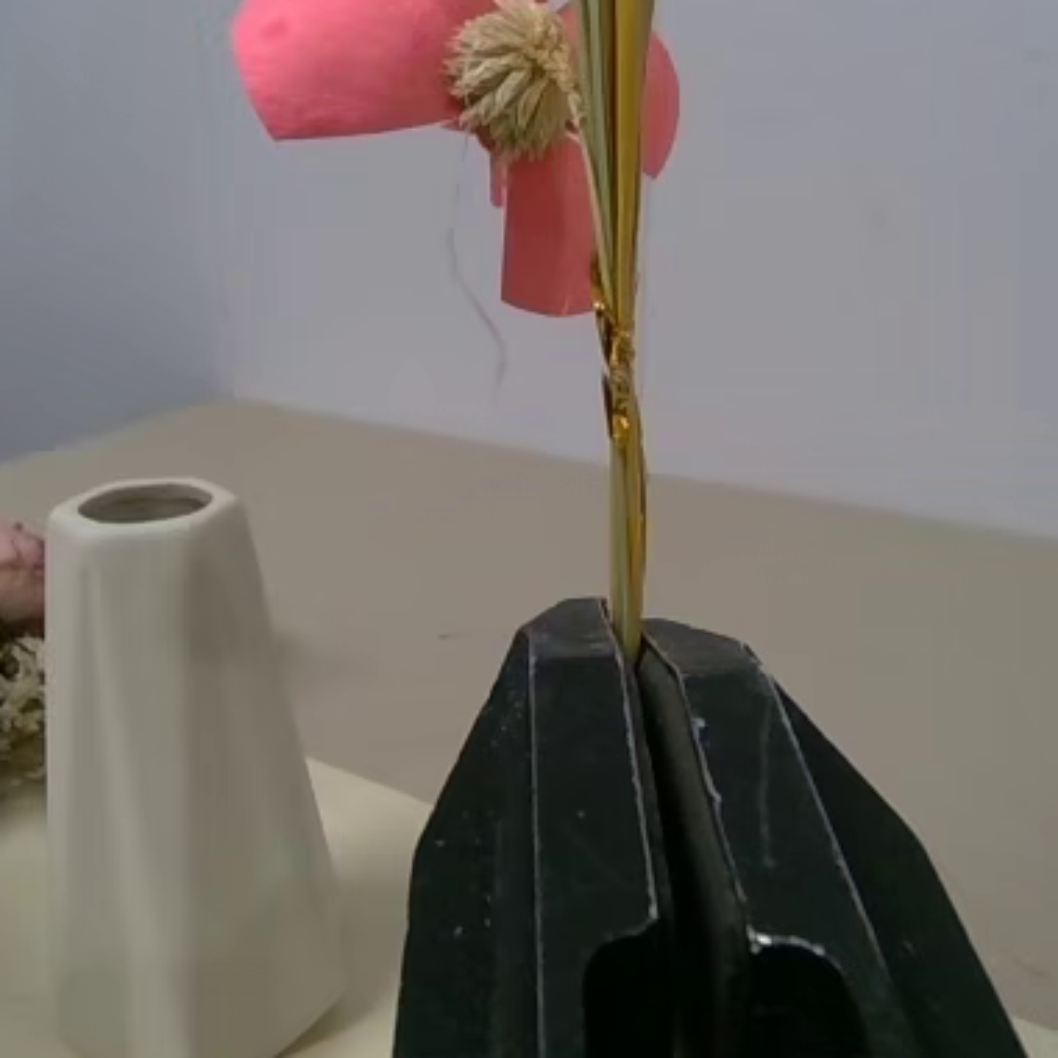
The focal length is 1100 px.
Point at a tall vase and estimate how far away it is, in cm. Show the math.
Position in the image: (196, 931)
Edge pixels: (47, 791), (305, 769)
Span in the image = √((305 − 47)² + (791 − 769)²) = 259 px
Physical span ≈ 6.0 cm
Distance from the camera = focal length × physical span / span in the image = 1100 × 6.0 / 259 = 25.5 cm
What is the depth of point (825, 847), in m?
0.065
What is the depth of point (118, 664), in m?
0.245
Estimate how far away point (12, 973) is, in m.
0.313
